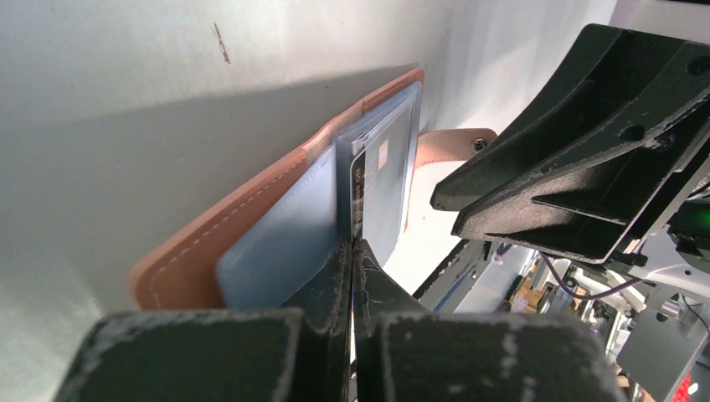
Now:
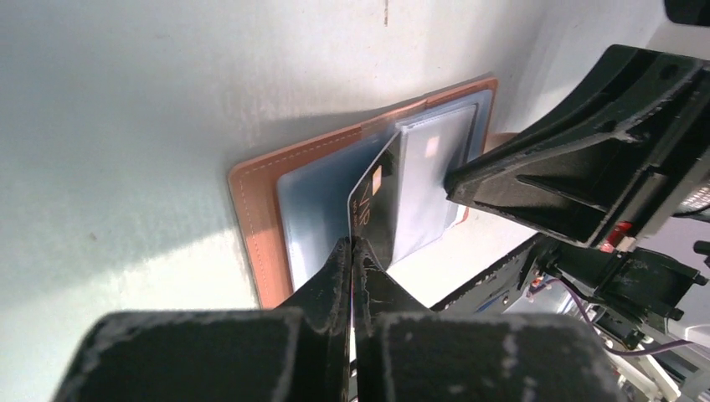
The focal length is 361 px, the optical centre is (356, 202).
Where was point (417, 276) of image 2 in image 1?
hidden
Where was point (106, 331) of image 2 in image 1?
on the gripper
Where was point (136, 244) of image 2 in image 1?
out of view
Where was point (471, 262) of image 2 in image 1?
[429, 258]
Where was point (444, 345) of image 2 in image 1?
on the gripper
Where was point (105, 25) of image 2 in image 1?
out of view
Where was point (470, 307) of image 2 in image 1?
[439, 295]
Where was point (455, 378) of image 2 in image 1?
on the gripper
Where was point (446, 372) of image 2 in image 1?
on the gripper
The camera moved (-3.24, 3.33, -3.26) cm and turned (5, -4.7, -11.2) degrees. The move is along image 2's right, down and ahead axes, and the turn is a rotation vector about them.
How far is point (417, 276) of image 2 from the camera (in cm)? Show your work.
Same point in image 1: hidden, so can't triangulate
Estimated depth ≈ 27.4 cm
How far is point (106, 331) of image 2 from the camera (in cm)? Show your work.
Same point in image 1: it moves with the camera, so can't triangulate
Estimated depth ≈ 3.3 cm
